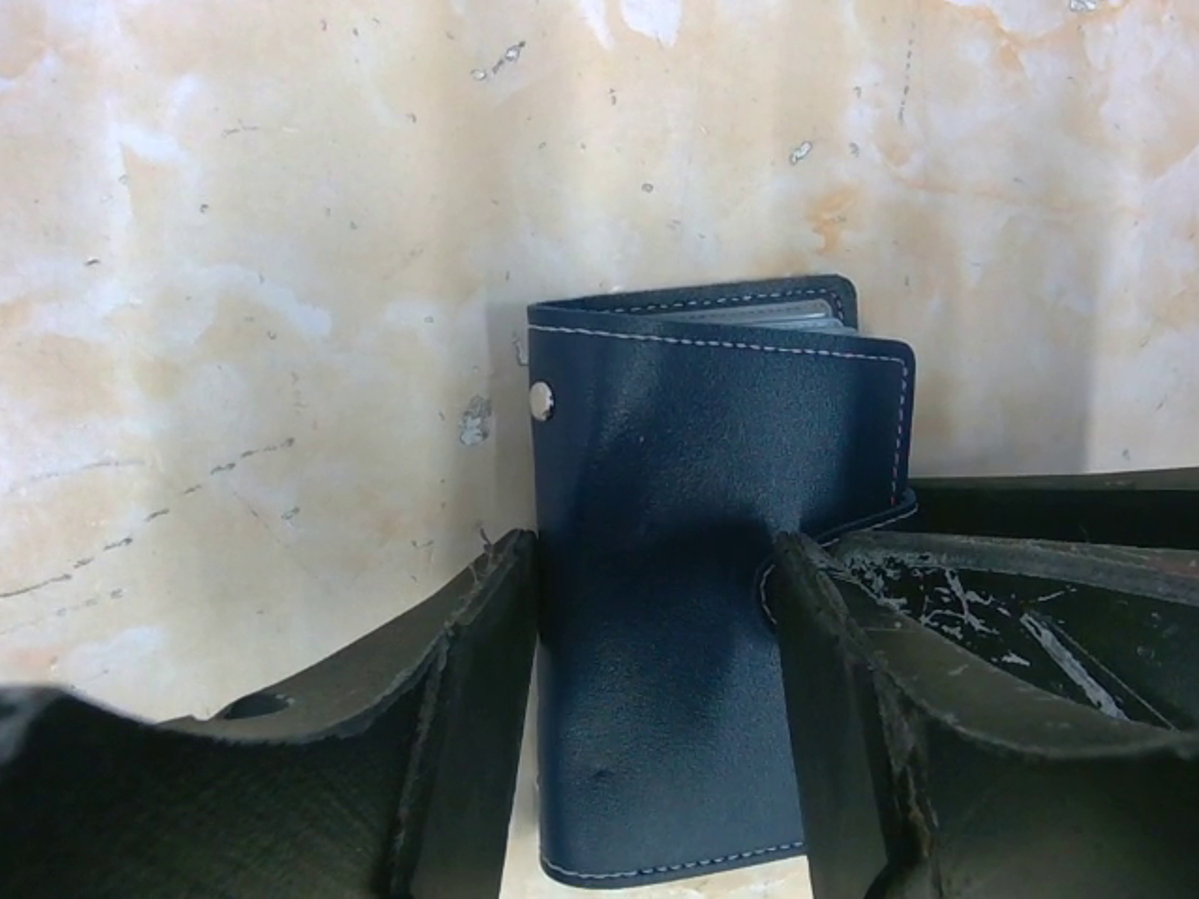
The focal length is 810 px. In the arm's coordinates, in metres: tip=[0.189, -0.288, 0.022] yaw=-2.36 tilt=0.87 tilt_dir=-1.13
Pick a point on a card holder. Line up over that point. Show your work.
Card holder: pixel (721, 411)
Spot straight below the gripper: (654, 554)
Gap right in the image: about 0.009 m
Gap up in the image: about 0.026 m
Image right, in the arm's axes = (cos(yaw), sin(yaw)) = (cos(-2.36), sin(-2.36)) = (-0.710, -0.704)
Image up, in the arm's axes = (-sin(yaw), cos(yaw)) = (0.704, -0.710)
Move = gap right * image right + gap up * image up = 0.009 * (-0.710, -0.704) + 0.026 * (0.704, -0.710) = (0.012, -0.025) m
Goal = tip + move = (0.189, -0.288) + (0.012, -0.025) = (0.201, -0.313) m
Length of the move = sqrt(0.012^2 + (-0.025)^2) = 0.028 m
Lined up to begin with (within 0.02 m)? 0.028 >= 0.02, so no
